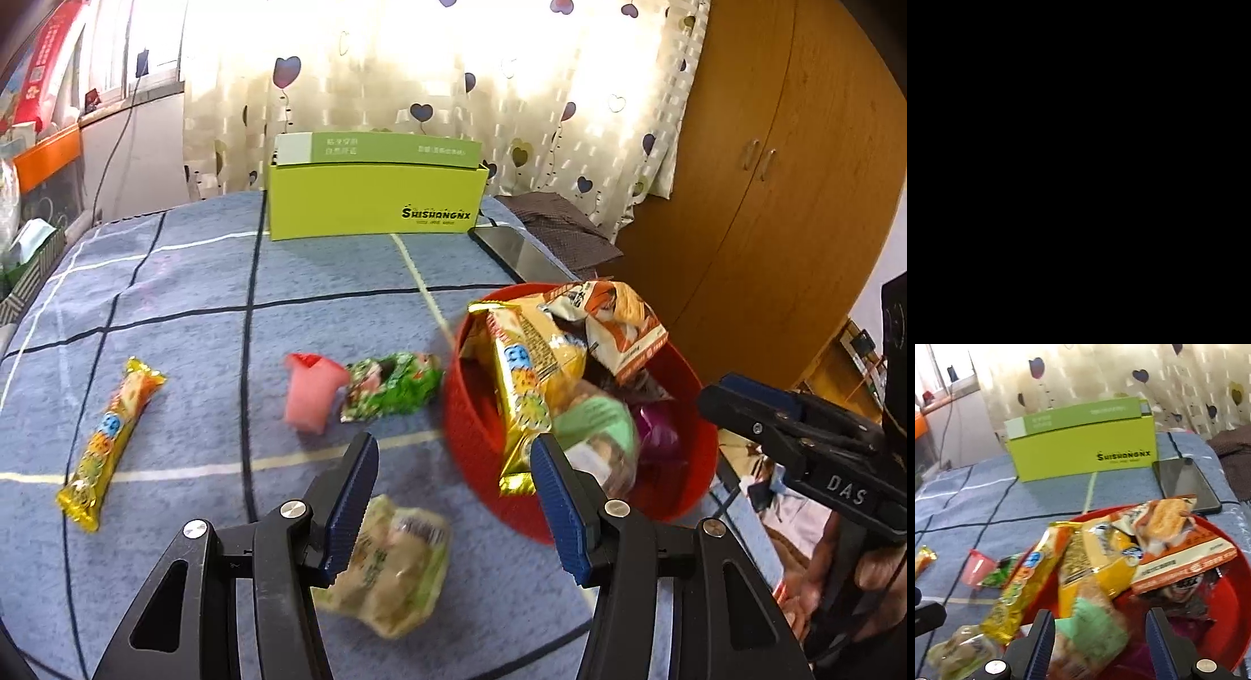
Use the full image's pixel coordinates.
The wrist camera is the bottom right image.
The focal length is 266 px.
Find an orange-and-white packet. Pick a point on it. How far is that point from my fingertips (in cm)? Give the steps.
Where the fingertips would meet: pixel (1101, 619), depth ≈ 12.9 cm
Orange-and-white packet: pixel (1182, 555), depth ≈ 19.4 cm
Forward = object depth - fingertip depth = 19.4 - 12.9 = 6.5 cm
Right of the fingertips ≈ 6.2 cm
Down from the fingertips ≈ -3.0 cm
Distance = √(forward² + right² + down²) = √(6.5² + 6.2² + (-3.0)²) = 9.5 cm
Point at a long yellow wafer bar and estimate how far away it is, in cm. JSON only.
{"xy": [1022, 589], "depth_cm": 19.5}
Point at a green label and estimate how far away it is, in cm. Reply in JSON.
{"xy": [1096, 637], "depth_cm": 17.1}
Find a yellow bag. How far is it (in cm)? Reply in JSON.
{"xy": [1096, 559], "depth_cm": 22.7}
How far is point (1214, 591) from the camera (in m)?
0.232
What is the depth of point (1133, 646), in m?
0.178
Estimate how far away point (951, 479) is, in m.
0.591
